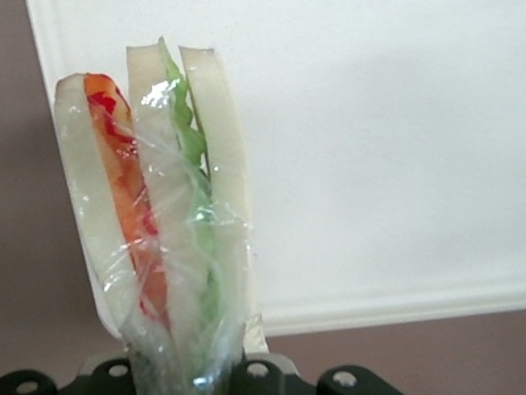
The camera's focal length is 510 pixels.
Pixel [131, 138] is 6.2 inches above the tabletop.
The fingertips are 6.6 inches off the tabletop.
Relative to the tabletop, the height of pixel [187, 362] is 8.1 inches.
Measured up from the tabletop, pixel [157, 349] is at 7.9 inches.
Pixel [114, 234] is 7.0 inches above the tabletop.
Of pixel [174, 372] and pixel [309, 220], pixel [309, 220] is lower.
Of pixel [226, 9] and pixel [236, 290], pixel [236, 290] is higher.
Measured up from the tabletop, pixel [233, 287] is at 7.4 inches.
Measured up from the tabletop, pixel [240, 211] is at 6.6 inches.
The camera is 12.2 inches above the tabletop.
